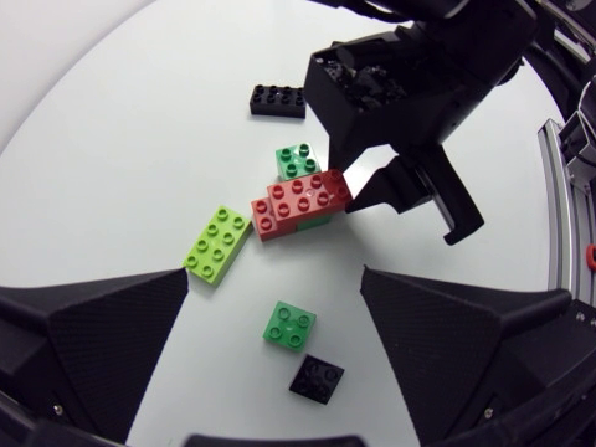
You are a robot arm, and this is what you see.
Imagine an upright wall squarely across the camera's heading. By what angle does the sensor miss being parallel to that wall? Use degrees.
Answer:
68 degrees.
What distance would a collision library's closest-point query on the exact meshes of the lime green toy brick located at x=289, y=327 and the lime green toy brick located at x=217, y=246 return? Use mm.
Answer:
49 millimeters.
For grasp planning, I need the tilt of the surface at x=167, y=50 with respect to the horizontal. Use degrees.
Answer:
0 degrees.
